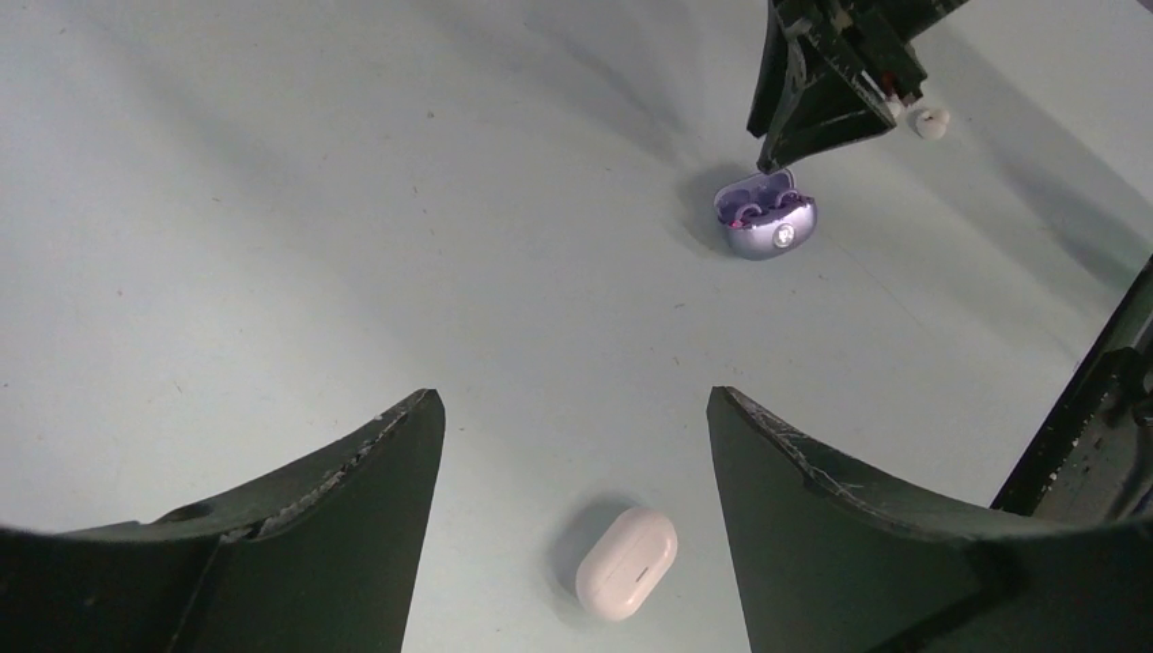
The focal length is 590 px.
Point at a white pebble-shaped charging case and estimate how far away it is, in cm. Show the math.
Location: (630, 558)
Endpoints: (590, 611), (662, 515)
Span in the image = √((662 − 590)² + (611 − 515)²) = 120 px
Physical span ≈ 6.4 cm
Depth = focal length × physical span ÷ span in the image = 590 × 6.4 ÷ 120 = 31.5 cm
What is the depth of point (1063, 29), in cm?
51.7
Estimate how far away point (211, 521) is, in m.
0.07
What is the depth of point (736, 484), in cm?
12.1
